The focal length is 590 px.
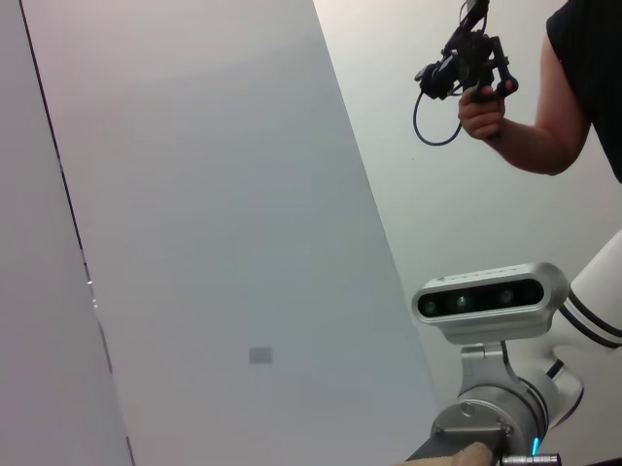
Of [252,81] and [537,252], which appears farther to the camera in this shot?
[537,252]

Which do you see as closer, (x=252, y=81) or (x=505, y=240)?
(x=252, y=81)

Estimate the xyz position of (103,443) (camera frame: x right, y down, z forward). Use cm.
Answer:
(-24.3, 25.1, 72.3)

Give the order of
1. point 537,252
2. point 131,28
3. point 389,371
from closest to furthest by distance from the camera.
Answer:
1. point 389,371
2. point 131,28
3. point 537,252

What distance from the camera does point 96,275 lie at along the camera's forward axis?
0.796 meters

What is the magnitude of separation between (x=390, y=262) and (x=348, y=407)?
192mm

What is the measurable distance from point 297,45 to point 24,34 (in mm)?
398

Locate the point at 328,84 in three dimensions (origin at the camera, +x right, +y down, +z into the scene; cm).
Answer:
(3.3, -21.3, 83.5)

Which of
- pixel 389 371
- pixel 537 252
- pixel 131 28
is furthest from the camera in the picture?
pixel 537 252

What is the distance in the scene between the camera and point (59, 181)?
0.822 m

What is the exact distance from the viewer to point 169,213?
0.809 m

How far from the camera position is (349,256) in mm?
784

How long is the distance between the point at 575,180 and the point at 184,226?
1.624 m

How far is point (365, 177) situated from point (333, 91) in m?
0.133

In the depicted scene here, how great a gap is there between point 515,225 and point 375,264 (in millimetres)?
1367

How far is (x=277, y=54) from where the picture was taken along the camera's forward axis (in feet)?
2.776

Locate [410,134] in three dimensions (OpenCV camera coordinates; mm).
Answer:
(377, -361, 2107)

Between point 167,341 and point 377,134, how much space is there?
4.937ft

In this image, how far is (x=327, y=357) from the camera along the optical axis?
2.492 ft

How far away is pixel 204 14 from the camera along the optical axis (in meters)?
0.863

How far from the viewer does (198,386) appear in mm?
762

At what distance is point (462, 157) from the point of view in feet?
6.822

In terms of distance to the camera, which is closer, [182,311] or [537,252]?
[182,311]
